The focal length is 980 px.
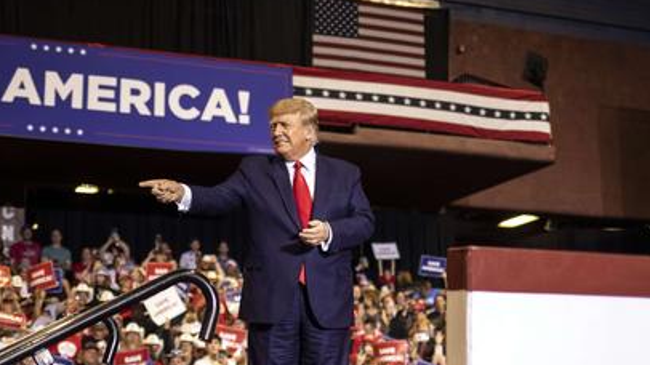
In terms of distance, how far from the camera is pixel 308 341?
8.84 ft

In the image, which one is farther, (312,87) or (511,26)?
(511,26)

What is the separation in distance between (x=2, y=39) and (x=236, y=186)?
217 inches

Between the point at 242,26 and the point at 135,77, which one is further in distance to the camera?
the point at 242,26

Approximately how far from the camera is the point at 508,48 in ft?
39.7

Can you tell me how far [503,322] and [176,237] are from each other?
374 inches

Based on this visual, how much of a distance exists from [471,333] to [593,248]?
1288 cm

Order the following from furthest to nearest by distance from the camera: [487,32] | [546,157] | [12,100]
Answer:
1. [487,32]
2. [546,157]
3. [12,100]

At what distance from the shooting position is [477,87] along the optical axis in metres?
9.82

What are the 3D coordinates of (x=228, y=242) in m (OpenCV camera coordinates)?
(-1.11, 0.69, 11.20)

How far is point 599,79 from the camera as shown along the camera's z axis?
40.9 ft

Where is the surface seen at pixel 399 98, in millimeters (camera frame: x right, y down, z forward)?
(716, -807, 9462)

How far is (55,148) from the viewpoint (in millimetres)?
8476

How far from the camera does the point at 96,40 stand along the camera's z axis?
33.1 ft

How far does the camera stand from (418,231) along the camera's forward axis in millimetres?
12187

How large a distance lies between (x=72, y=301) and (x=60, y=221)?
2.70 metres

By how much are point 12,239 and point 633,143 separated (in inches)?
302

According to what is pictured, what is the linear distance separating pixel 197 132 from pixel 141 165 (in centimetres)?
141

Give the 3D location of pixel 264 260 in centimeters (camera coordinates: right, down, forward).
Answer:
(-17, 22, 272)

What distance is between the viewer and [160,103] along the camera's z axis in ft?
26.5

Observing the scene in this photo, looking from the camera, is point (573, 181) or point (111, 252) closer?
point (111, 252)

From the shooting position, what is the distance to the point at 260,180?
111 inches

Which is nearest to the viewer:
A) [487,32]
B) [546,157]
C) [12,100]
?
[12,100]
